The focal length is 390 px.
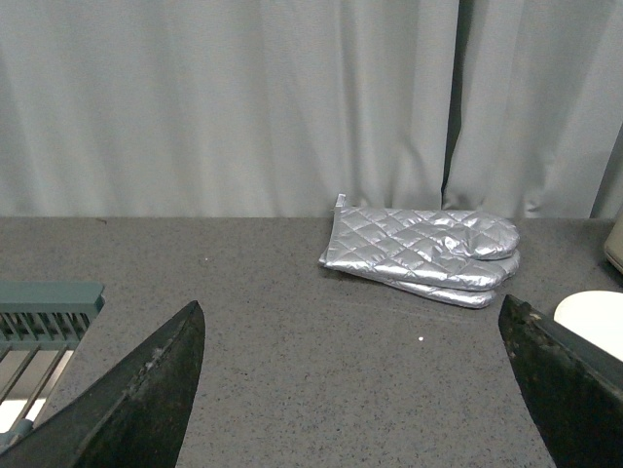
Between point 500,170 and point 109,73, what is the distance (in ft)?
1.95

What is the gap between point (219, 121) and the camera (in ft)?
1.84

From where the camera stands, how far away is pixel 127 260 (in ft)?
1.78

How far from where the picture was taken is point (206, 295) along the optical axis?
48.7 cm

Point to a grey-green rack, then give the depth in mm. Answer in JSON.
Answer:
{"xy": [38, 327], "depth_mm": 471}

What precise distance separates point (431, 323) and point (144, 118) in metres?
0.48

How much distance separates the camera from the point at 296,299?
0.48 meters

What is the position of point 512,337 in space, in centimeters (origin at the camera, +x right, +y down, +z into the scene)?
(4.9, 2.4, 9.3)

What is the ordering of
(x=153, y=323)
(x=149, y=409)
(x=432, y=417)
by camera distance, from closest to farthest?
(x=149, y=409), (x=432, y=417), (x=153, y=323)

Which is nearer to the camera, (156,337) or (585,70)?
(156,337)

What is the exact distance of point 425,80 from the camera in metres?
0.52

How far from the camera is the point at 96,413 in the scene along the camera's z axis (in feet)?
0.21

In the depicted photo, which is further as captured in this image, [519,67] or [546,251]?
[546,251]

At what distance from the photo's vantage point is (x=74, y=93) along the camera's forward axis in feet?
1.76

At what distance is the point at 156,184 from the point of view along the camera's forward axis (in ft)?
2.02

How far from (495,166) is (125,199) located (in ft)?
1.96

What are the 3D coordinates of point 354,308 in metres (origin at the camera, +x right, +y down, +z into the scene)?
(0.053, 0.083, 0.472)

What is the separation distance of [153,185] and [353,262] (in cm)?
35.0
